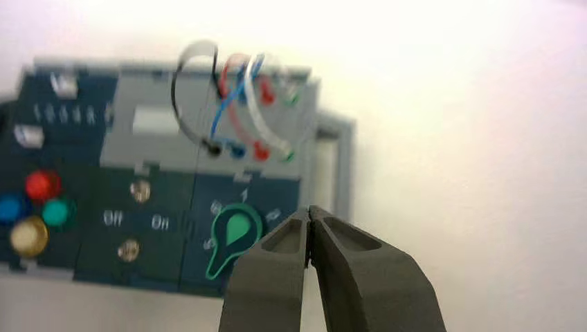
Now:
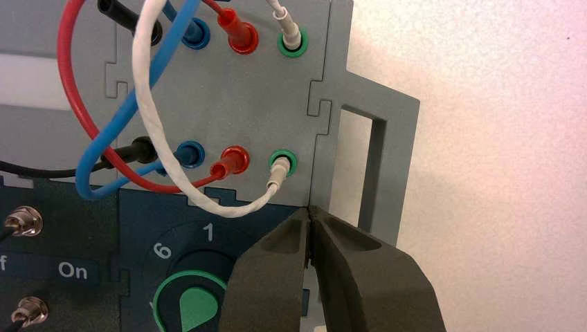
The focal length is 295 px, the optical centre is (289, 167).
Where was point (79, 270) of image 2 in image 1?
[164, 222]
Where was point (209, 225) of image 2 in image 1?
[245, 190]
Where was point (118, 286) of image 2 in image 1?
[185, 231]
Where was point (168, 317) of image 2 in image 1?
[219, 235]
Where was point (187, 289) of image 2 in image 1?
[233, 215]
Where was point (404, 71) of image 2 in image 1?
[350, 118]
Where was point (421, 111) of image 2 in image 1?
[361, 137]
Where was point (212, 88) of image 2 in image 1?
[252, 120]
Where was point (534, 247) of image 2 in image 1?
[441, 214]
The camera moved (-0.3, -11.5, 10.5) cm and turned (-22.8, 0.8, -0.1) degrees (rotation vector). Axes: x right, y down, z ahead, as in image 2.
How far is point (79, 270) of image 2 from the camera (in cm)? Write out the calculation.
Match in image 1: (164, 222)
Lens distortion: small
Corrected for the turn = (164, 222) rotated by (22.8, -0.8, 0.1) degrees = (158, 103)
Parallax in y = 103 - 270 = -167 px
Pixels from centre = 103 - 167 = -64 px
Depth = (focal length × move down - pixels from centre × move ahead) / parallax = (295 × (-11.5) - (-64) × 10.5) / (-167) = (-3392.5 - (-672)) / (-167) = -2720.5 / (-167) = 16.3 cm
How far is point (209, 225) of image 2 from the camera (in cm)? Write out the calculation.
Match in image 1: (245, 190)
Lens distortion: small
Corrected for the turn = (245, 190) rotated by (22.8, -0.8, 0.1) degrees = (238, 69)
Parallax in y = 69 - 225 = -156 px
Pixels from centre = 69 - 167 = -98 px
Depth = (focal length × move down - pixels from centre × move ahead) / parallax = (295 × (-11.5) - (-98) × 10.5) / (-156) = (-3392.5 - (-1029)) / (-156) = -2363.5 / (-156) = 15.2 cm
